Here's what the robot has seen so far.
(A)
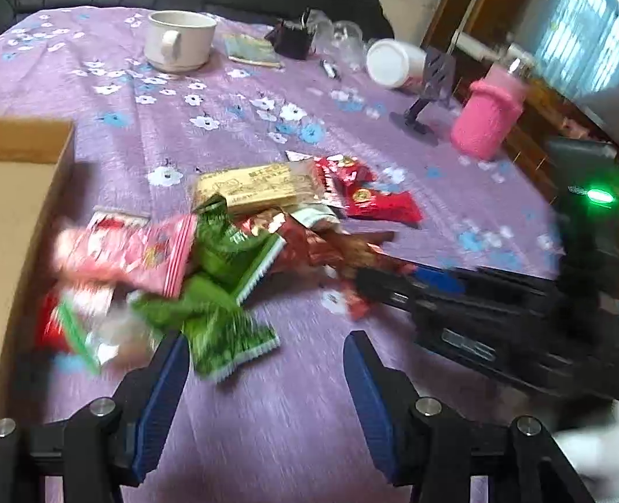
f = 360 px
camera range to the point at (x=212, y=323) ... 0.150 m
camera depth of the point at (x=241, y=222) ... 0.215 m
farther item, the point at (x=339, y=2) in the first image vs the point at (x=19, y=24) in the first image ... the point at (x=339, y=2) in the first image
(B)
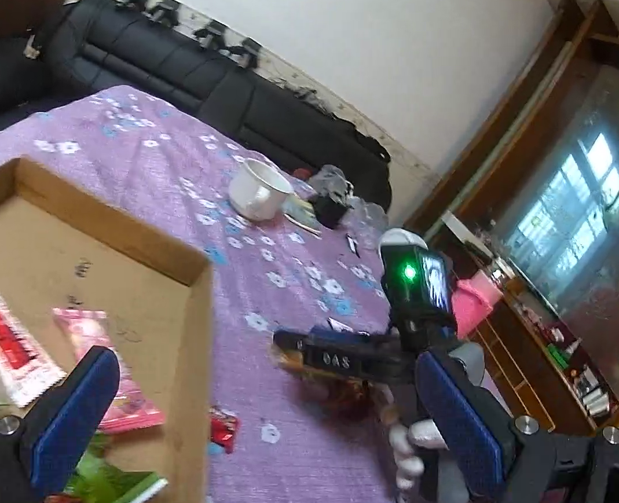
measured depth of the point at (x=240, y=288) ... 0.360 m
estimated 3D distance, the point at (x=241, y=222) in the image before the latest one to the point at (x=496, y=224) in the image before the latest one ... 0.303 m
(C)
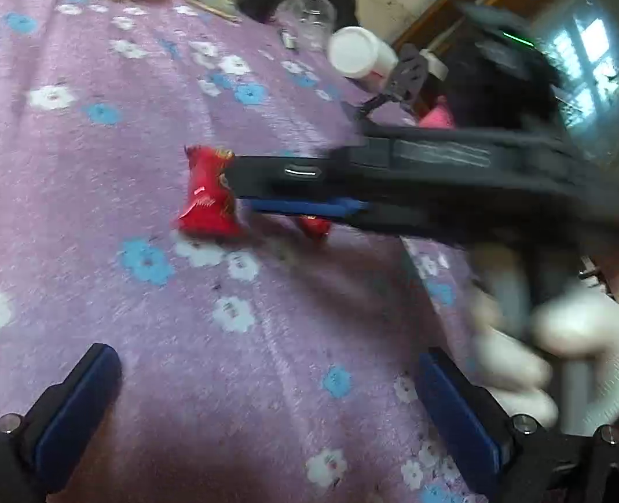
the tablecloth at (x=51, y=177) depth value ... 0.122 m
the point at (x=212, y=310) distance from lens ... 0.147 m
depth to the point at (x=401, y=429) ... 0.184 m
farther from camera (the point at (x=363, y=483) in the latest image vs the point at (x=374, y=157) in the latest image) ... the point at (x=363, y=483) in the latest image
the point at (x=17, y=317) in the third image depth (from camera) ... 0.087 m
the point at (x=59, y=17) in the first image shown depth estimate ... 0.399 m
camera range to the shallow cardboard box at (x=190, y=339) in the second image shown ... 0.246 m
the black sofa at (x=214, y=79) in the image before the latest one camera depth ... 1.330 m
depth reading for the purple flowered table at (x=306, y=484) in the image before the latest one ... 0.223 m
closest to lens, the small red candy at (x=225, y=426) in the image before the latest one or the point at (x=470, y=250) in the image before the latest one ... the small red candy at (x=225, y=426) in the image before the latest one
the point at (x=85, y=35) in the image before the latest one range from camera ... 1.060 m
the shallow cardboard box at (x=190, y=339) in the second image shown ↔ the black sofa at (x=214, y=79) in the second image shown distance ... 1.371 m
